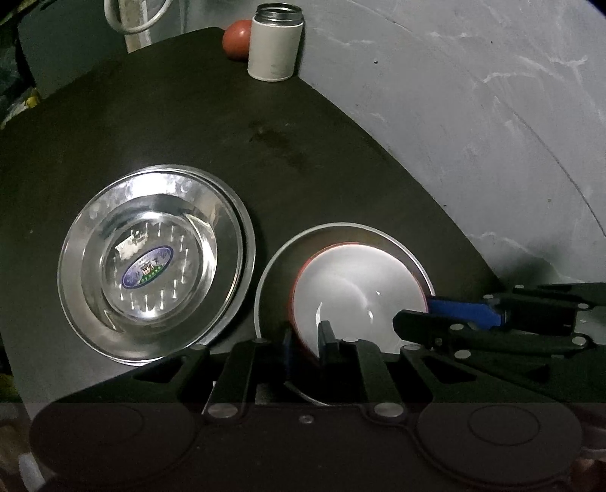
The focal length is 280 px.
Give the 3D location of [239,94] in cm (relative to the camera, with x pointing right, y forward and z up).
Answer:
(-8.7, 31.6, 21.3)

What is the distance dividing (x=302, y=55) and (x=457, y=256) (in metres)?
0.331

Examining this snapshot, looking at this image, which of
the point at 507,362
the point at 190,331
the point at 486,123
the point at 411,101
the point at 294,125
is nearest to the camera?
the point at 507,362

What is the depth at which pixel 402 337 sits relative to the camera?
0.162 metres

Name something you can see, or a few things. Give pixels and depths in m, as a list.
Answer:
- wider steel bowl [341,227]: 0.196 m
- white flask [274,45]: 0.284 m
- grey wall [474,132]: 0.218 m

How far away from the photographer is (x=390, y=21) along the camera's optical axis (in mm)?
203

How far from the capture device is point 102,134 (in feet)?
0.844

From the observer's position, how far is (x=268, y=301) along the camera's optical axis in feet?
0.559

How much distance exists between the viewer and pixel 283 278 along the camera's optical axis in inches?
7.04

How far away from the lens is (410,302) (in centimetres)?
17.4

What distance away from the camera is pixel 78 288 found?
0.169 meters

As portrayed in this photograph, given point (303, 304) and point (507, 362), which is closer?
point (507, 362)

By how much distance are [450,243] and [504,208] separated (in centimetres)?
7.2

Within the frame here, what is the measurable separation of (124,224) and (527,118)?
0.361 meters

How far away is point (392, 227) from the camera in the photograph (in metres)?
0.272

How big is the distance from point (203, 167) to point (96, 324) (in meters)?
0.178

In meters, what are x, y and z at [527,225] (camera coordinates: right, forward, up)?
(0.222, 0.220, 0.034)

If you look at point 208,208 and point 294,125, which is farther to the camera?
point 294,125
